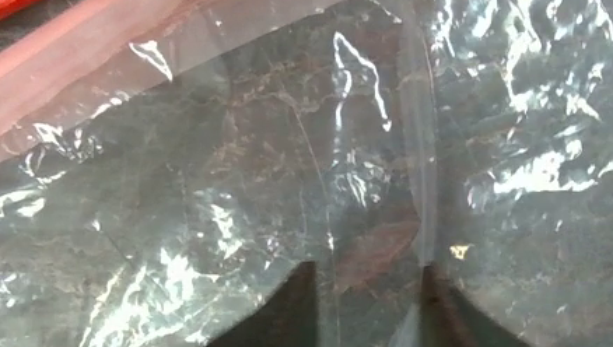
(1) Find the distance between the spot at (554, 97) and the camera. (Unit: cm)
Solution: 16.3
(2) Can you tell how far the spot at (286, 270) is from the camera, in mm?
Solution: 165
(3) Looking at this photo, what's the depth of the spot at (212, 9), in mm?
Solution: 172
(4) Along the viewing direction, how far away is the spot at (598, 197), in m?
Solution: 0.160
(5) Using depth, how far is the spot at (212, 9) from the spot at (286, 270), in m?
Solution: 0.074
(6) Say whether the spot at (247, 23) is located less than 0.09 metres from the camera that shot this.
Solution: no
